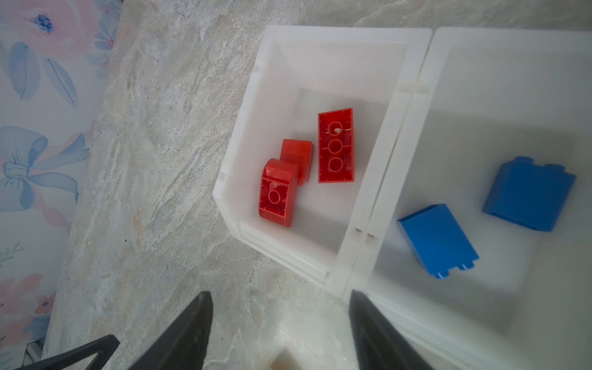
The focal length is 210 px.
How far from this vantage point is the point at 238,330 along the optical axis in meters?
0.24

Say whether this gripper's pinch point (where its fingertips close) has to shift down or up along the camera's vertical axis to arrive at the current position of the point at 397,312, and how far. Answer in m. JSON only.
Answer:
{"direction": "down", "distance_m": 0.031}

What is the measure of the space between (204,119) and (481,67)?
11.42 inches

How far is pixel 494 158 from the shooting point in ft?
0.54

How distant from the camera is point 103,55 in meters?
0.46

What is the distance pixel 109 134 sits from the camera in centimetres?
39.5

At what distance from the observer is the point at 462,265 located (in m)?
0.14

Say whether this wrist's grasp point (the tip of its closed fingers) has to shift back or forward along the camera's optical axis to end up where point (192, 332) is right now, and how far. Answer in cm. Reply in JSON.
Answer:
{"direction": "back", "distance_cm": 2.0}

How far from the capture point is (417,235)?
150 mm

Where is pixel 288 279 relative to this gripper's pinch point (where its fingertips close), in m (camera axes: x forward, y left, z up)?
(0.129, -0.009, -0.044)

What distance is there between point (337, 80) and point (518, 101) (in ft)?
0.41

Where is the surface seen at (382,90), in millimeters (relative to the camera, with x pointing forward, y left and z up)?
(181, -89, 77)

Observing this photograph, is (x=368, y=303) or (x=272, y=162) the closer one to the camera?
(x=368, y=303)

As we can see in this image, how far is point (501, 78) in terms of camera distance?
12.4 centimetres

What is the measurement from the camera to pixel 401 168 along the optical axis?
12.0 cm

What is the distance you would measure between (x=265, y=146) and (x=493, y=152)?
18.9 centimetres

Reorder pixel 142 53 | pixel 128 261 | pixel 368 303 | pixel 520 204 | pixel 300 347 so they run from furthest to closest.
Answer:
pixel 142 53 > pixel 128 261 > pixel 300 347 > pixel 520 204 > pixel 368 303

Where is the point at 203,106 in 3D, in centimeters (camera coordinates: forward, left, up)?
(30.2, 11.2, 10.7)

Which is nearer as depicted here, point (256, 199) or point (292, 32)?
point (292, 32)

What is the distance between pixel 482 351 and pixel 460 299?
0.147 feet

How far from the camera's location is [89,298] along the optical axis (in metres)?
0.36

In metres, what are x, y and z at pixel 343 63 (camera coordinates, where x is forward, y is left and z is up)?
(0.167, -0.051, 0.091)

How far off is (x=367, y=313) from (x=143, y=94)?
1.453 feet

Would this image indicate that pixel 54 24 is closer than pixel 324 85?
No

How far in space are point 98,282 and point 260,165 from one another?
1.228 feet

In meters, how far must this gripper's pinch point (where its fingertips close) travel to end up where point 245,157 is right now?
0.12

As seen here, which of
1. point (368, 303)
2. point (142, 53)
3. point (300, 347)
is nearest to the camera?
point (368, 303)
